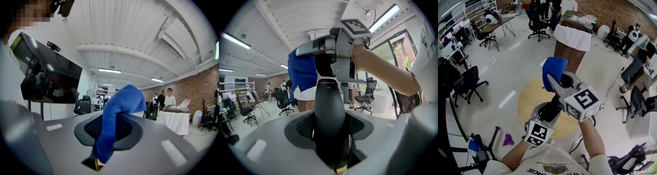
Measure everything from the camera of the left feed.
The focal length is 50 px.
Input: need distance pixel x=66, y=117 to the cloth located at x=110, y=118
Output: approximately 2.21 metres
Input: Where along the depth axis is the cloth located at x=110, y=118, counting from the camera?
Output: approximately 0.08 metres
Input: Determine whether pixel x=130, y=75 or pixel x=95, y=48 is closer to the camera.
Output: pixel x=95, y=48
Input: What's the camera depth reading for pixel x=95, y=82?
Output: approximately 3.99 metres
